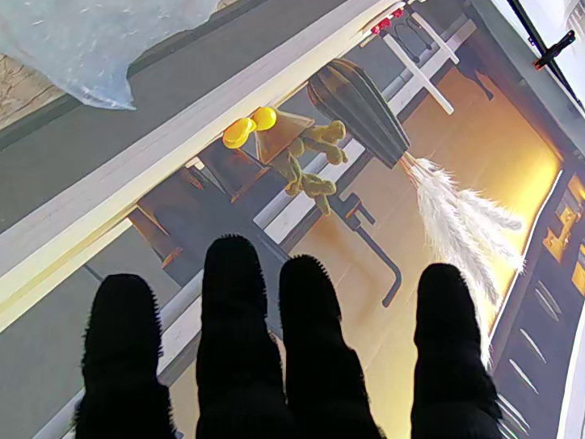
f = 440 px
Question: Relative to the camera, is pixel (581, 356) farther off than pixel (162, 315)?
Answer: yes

Question: what depth is pixel (578, 376) at
I need it in m.
Answer: The range from the camera to pixel (578, 376) is 0.782 m.

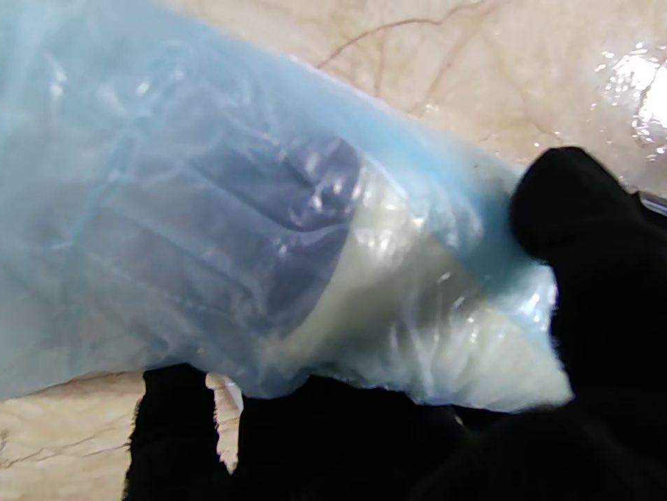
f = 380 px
Question: Relative to the camera, is pixel (33, 351) farther off than pixel (21, 165)?
Answer: yes

Question: what depth is pixel (402, 229) at
I need it in m.
Answer: The range from the camera to pixel (402, 229) is 0.098 m.

